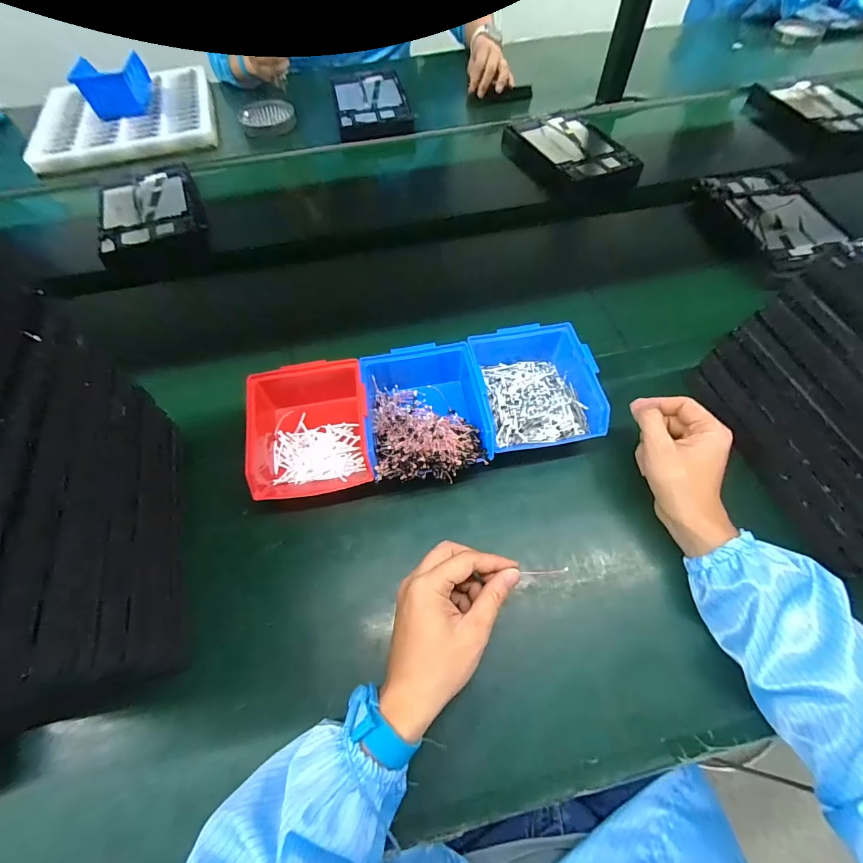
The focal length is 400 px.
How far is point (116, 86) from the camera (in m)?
0.80
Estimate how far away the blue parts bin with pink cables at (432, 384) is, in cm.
43.9
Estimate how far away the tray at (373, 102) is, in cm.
87.7
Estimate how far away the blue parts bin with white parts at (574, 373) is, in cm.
45.6
